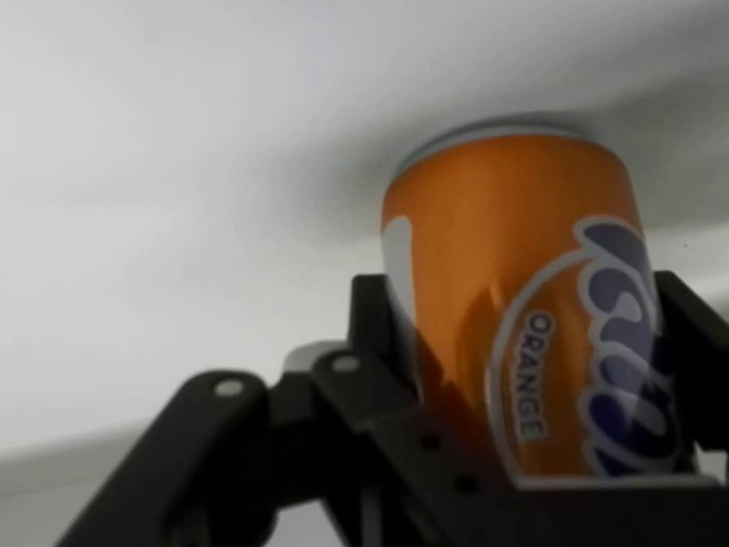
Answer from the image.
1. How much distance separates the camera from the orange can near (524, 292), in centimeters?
Maybe 13.3 cm.
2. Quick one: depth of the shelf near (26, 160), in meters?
Looks like 0.145 m.
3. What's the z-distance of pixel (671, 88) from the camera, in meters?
Its depth is about 0.145 m.
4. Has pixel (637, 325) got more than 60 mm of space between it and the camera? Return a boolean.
True
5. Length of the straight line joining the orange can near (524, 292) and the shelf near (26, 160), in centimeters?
About 9.8 cm, straight-line.
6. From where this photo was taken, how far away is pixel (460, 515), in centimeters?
8.2 cm from the camera.
